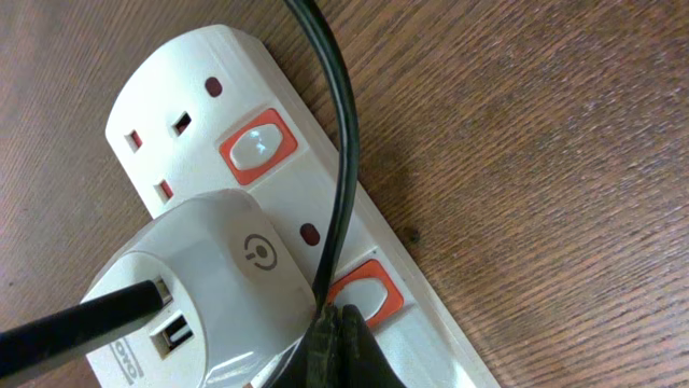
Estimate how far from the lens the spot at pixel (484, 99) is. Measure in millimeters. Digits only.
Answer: 98
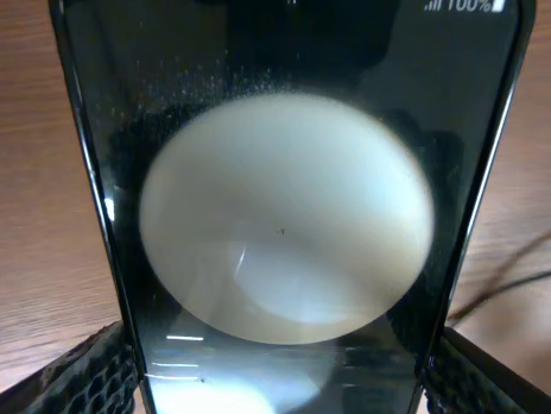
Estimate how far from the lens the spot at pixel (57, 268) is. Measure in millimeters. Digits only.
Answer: 267
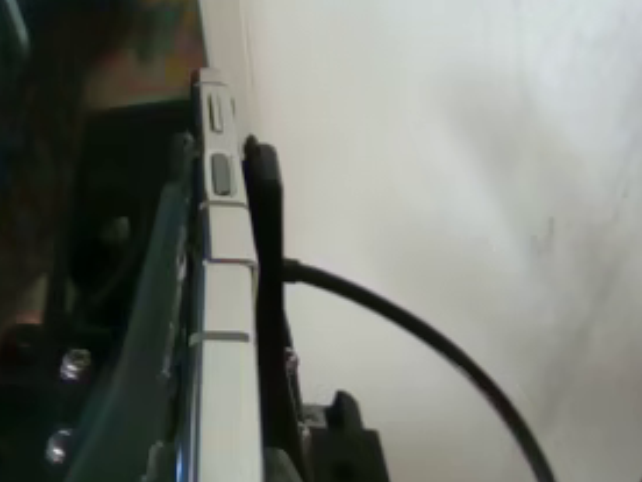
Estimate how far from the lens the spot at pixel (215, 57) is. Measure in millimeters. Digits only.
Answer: 415
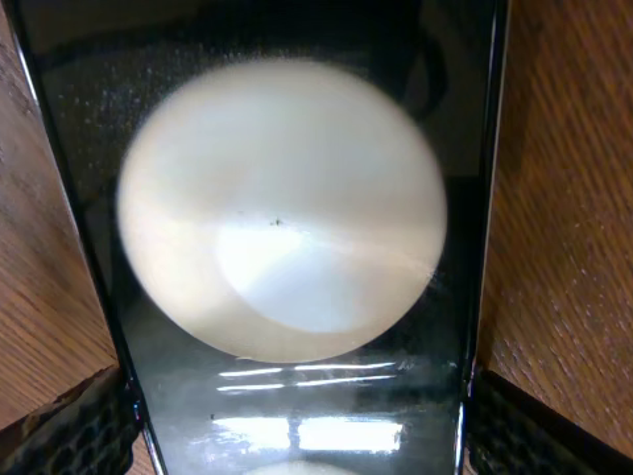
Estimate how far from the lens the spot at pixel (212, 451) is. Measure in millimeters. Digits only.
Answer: 98
